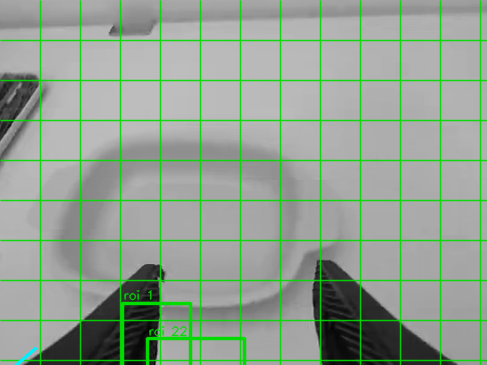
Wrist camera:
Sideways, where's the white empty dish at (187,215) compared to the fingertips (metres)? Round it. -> Left 0.05 m
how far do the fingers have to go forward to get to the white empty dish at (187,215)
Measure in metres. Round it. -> 0.18 m
